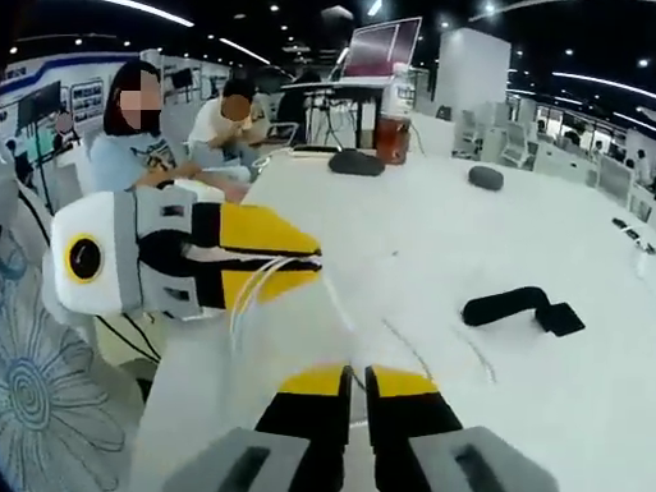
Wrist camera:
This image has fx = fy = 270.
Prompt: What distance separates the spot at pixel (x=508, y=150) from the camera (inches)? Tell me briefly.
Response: Its depth is about 106.3 inches.

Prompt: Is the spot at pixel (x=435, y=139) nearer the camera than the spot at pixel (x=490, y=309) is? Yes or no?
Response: no

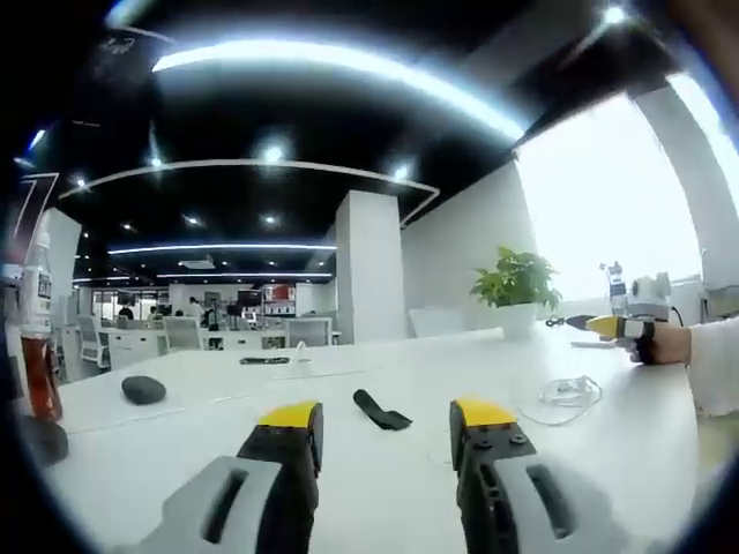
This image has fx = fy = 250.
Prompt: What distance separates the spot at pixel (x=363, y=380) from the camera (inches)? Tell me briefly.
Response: Its depth is about 17.1 inches.

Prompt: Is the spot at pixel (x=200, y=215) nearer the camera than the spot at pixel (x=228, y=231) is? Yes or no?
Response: yes

